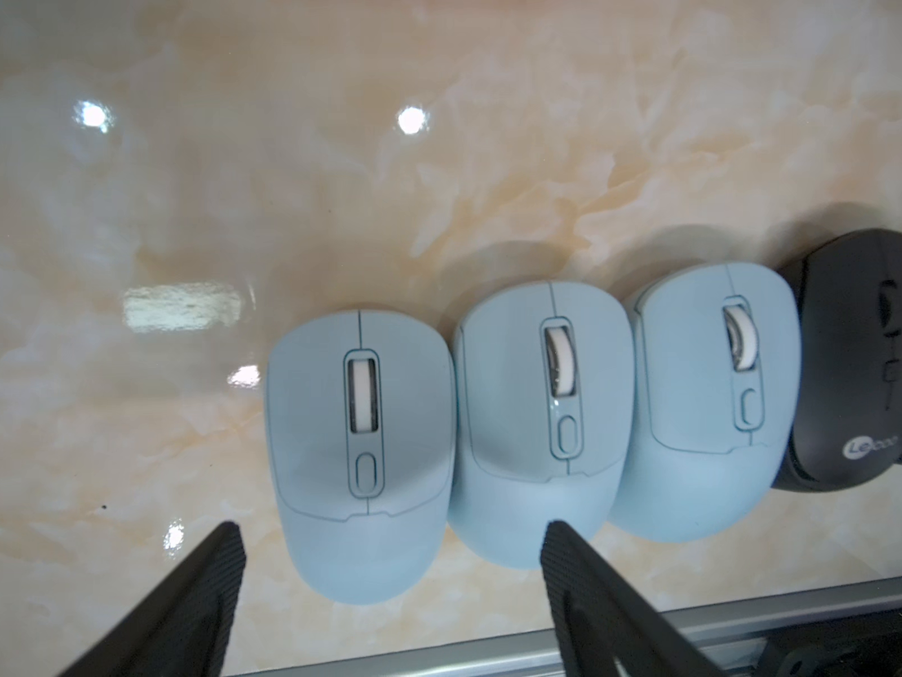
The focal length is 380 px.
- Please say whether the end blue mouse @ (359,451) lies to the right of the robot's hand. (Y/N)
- N.
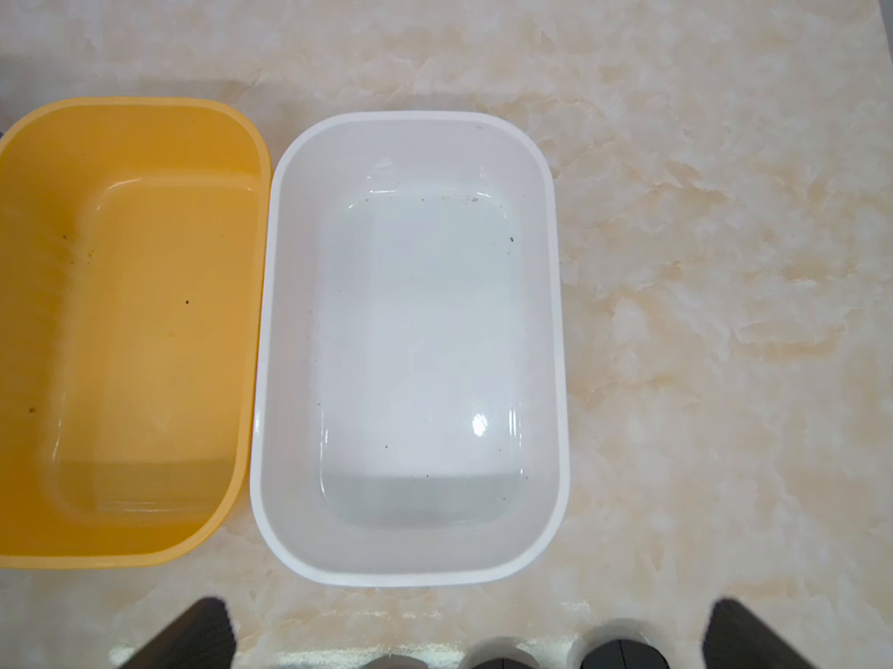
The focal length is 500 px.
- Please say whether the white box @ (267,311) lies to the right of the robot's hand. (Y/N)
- N.
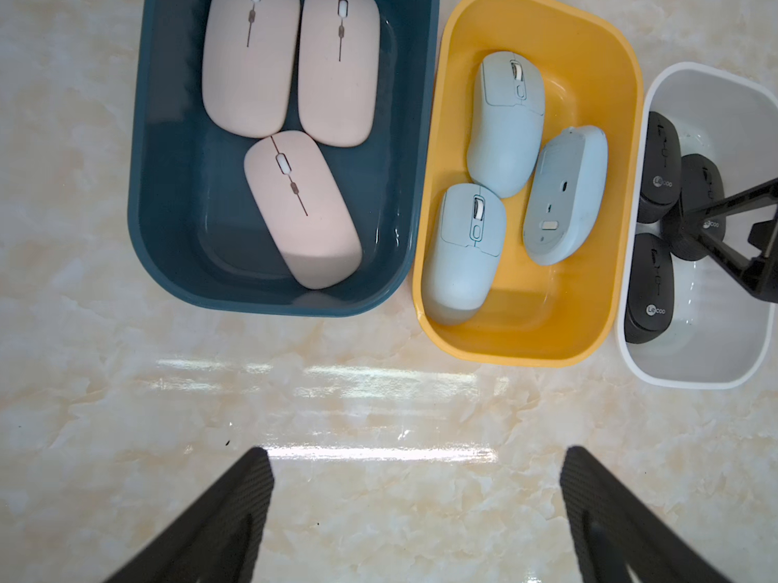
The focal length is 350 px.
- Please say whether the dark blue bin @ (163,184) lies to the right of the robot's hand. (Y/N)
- N.
